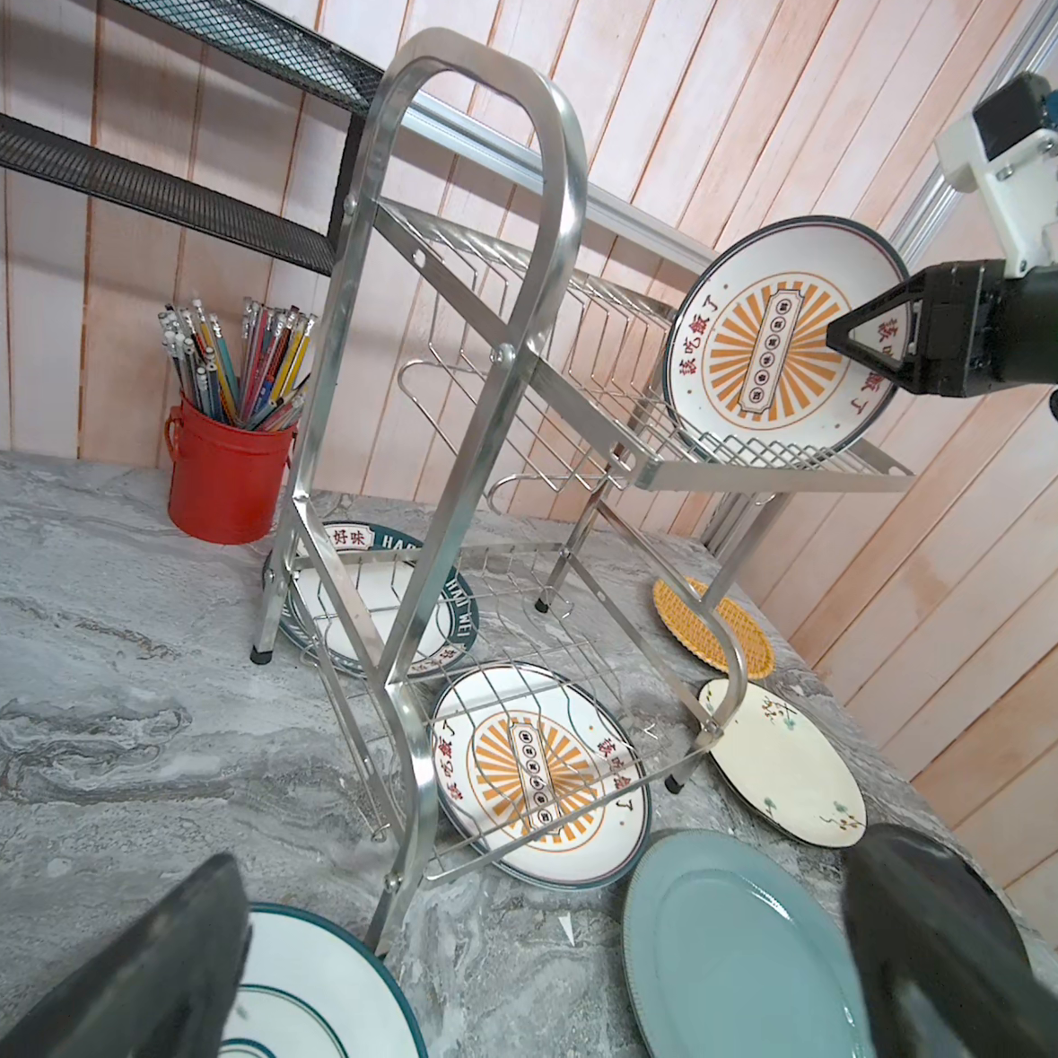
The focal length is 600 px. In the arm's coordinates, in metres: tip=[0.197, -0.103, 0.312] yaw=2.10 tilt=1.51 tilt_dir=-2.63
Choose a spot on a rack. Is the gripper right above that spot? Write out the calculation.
Rack: at (500, 355)
Going straight down, the gripper lands: below the picture
Offset right in the picture ≈ -0.025 m
Offset up in the picture ≈ 0.184 m
Picture right, in the arm's axes = (cos(yaw), sin(yaw)) = (cos(2.10), sin(2.10)) = (-0.505, 0.863)
Picture up, in the arm's axes = (-sin(yaw), cos(yaw)) = (-0.863, -0.505)
Move = offset right × picture right + offset up × picture up = -0.025 × (-0.505, 0.863) + 0.184 × (-0.863, -0.505) = (-0.146, -0.114) m
Target = tip + move = (0.197, -0.103) + (-0.146, -0.114) = (0.051, -0.217) m
Distance to move = √((-0.146)² + (-0.114)²) = 0.185 m
Lined up (within 0.02 m)? 0.185 ≥ 0.02, so no
